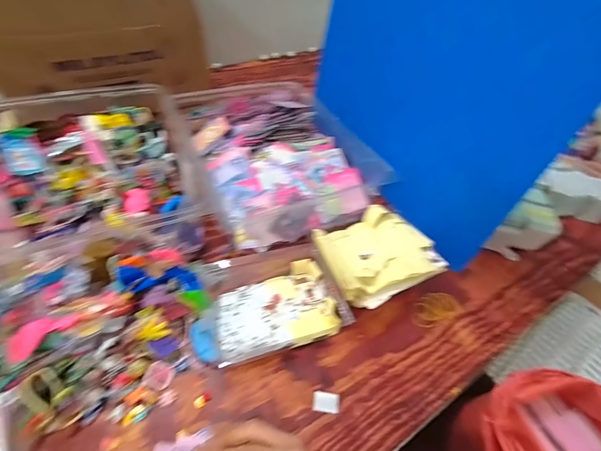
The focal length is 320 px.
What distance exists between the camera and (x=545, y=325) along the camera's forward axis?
0.740 meters

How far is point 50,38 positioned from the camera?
0.731m

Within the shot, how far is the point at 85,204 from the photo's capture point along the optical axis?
0.562 metres

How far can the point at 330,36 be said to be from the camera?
0.790 meters

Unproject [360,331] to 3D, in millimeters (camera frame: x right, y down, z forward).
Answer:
(97, 171, 516)

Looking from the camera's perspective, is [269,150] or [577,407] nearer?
[577,407]

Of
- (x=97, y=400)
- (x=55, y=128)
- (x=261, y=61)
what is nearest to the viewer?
(x=97, y=400)

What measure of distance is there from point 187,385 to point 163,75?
0.809m

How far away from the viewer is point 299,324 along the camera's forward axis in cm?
50.6

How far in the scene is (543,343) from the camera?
28.15 inches

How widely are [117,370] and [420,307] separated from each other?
0.482m

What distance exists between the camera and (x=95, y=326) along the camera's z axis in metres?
0.433

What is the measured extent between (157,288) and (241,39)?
3.187 ft

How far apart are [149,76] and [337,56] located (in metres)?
0.498

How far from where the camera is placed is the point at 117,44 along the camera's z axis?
827 mm

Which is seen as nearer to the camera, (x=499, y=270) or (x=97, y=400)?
(x=97, y=400)

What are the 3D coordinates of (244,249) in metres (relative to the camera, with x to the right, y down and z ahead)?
(-0.105, 0.045, 0.601)

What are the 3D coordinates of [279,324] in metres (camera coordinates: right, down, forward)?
(-0.032, 0.154, 0.498)

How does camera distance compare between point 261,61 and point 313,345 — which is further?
point 261,61

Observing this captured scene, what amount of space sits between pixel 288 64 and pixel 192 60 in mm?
472

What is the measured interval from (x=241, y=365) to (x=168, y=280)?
6.58 inches

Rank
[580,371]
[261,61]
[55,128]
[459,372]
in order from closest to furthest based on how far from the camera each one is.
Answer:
[459,372] → [55,128] → [580,371] → [261,61]

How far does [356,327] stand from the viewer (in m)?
0.519
